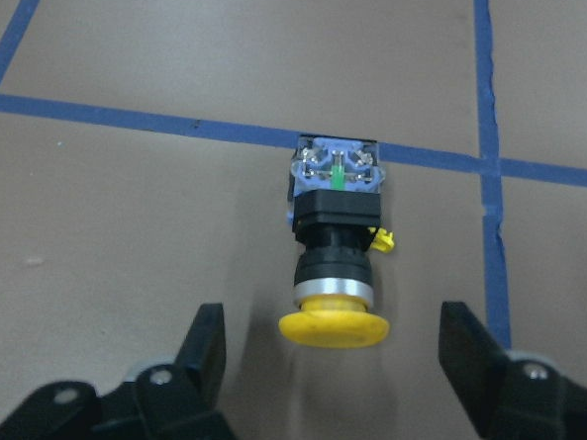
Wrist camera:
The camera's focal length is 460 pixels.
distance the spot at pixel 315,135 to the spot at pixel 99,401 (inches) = 5.4
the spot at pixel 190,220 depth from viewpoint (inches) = 7.8
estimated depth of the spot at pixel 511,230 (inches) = 8.1
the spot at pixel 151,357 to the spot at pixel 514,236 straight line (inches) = 6.3
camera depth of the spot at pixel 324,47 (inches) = 9.3
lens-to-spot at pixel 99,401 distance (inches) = 4.1
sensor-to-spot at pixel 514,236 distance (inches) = 8.0
